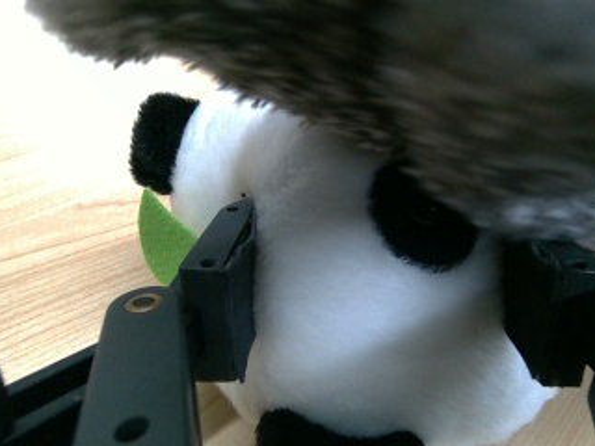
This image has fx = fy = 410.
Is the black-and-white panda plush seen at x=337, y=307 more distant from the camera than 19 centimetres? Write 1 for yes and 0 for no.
0

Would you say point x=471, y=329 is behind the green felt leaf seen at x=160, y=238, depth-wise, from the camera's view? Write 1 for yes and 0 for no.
0

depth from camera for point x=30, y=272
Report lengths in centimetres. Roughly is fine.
15 centimetres.

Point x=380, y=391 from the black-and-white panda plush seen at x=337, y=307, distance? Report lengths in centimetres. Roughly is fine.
approx 2 centimetres

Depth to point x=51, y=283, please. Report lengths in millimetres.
It's 154 millimetres away.

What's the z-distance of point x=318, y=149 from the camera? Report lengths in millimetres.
96 millimetres.

